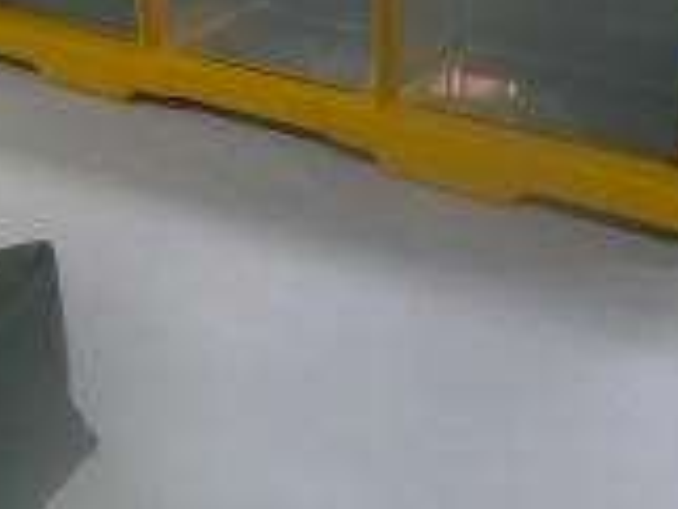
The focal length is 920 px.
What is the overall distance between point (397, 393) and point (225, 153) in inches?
6.25

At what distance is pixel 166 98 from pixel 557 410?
25.2 cm

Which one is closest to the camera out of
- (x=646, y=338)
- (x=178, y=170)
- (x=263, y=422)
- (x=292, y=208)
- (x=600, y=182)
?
(x=263, y=422)

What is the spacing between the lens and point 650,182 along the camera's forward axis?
29.2cm

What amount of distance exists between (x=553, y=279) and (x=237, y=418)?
0.361 feet

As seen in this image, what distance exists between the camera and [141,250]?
31.2cm

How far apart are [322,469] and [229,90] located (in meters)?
0.202

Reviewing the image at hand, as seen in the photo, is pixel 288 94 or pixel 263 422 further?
pixel 288 94

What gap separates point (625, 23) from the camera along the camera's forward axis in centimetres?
28.6

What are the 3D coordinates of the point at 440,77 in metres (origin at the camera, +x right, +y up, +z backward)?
(0.038, 0.066, -0.336)

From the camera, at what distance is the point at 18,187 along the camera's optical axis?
35.4cm

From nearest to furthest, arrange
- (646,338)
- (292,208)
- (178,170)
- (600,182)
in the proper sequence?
(646,338), (600,182), (292,208), (178,170)

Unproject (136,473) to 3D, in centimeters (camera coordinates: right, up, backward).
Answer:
(-4.8, -5.2, -22.7)

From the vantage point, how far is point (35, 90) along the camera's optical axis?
0.433 metres

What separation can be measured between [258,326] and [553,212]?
4.59 inches

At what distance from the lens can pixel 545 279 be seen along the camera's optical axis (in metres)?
0.287

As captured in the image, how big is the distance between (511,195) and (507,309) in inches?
2.45

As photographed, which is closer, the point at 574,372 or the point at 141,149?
the point at 574,372

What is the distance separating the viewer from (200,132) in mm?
389

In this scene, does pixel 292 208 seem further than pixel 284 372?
Yes

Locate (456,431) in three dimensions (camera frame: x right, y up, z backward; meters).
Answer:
(0.030, -0.045, -0.233)

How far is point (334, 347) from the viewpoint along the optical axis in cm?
26.4

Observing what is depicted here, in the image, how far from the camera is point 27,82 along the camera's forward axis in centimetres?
44.4
